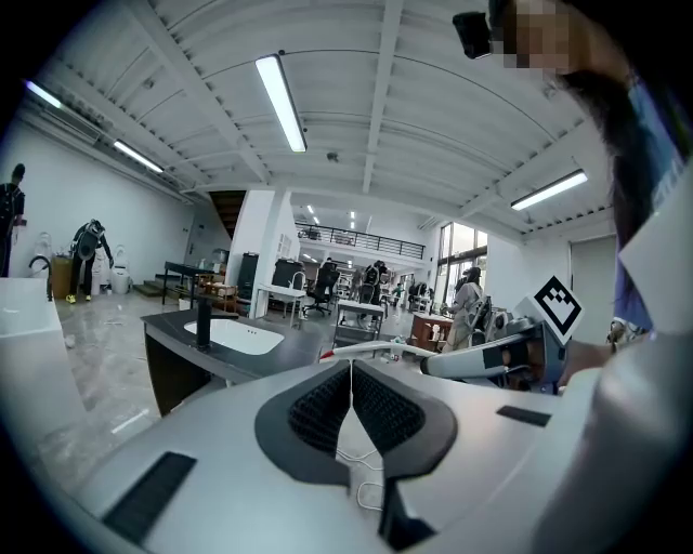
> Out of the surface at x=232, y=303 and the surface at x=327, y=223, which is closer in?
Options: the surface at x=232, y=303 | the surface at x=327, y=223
the surface at x=232, y=303
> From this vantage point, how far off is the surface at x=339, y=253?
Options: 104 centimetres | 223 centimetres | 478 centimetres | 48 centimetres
478 centimetres
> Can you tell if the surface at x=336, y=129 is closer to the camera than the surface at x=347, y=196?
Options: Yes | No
Yes
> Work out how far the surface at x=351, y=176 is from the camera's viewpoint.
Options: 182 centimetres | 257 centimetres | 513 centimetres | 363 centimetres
257 centimetres
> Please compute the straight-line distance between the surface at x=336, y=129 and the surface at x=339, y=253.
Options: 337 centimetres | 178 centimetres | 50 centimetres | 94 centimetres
337 centimetres
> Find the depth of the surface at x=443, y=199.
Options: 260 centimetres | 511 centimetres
260 centimetres
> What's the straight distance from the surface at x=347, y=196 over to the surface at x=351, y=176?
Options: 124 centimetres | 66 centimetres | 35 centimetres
35 centimetres
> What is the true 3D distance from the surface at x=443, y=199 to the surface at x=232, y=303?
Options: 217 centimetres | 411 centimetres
411 centimetres
